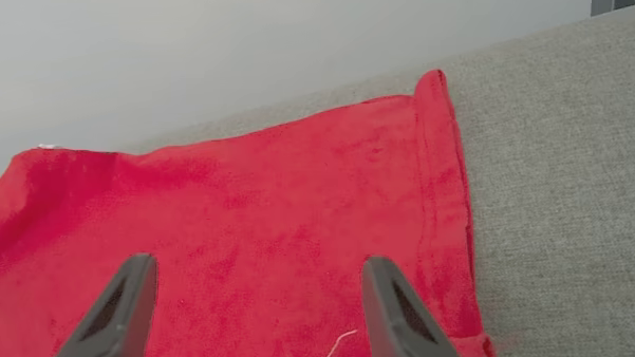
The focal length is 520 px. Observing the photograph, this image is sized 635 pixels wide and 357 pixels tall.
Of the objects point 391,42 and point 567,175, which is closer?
point 567,175

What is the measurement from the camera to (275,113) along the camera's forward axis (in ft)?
1.11

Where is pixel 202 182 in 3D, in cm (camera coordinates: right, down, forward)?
(-6.7, 0.2, 29.5)

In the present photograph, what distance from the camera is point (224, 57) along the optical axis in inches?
21.51

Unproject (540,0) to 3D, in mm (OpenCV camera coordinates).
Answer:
(204, -165, 501)

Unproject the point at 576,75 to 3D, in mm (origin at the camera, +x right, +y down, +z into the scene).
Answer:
(128, -52, 273)

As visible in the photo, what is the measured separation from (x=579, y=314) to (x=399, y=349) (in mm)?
135

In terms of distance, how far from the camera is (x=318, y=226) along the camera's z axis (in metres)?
0.24

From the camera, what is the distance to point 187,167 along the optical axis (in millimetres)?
304

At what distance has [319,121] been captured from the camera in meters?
0.30

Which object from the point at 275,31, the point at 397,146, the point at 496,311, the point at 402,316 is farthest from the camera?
the point at 275,31

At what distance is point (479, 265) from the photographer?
0.21 meters

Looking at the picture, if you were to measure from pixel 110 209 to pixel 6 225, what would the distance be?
0.236 feet

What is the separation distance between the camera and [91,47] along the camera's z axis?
21.17 inches

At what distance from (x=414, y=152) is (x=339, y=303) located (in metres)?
0.09

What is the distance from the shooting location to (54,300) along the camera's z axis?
270mm

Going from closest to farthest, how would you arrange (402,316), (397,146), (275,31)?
(402,316) → (397,146) → (275,31)

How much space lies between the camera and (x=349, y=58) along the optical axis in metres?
0.55

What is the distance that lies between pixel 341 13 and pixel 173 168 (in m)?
0.28

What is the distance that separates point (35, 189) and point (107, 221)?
0.06 meters

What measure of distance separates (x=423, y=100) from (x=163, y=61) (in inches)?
14.27

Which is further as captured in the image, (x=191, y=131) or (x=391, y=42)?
(x=391, y=42)
